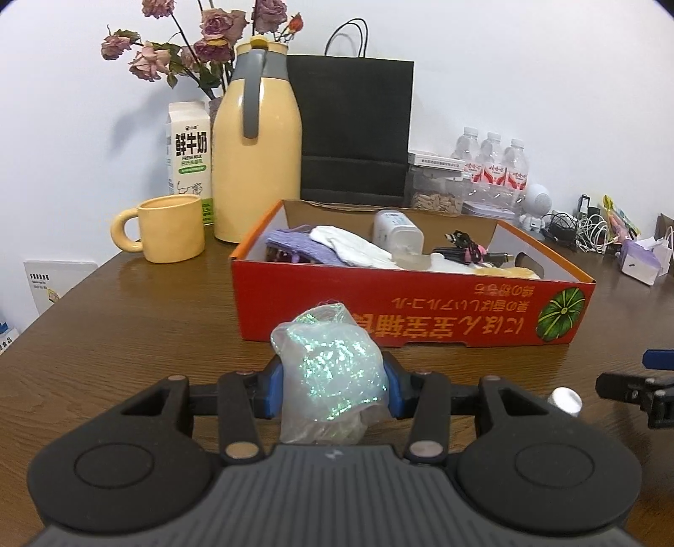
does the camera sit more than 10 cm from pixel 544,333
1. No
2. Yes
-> 2
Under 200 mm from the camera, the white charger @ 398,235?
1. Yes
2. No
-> 2
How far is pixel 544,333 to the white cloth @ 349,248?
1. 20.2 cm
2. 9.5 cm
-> 1
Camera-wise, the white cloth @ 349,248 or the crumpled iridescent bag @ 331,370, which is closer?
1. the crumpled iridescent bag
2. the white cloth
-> 1
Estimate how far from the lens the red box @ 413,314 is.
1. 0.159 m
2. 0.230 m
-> 2
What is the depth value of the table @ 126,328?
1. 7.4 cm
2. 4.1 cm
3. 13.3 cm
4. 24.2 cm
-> 4
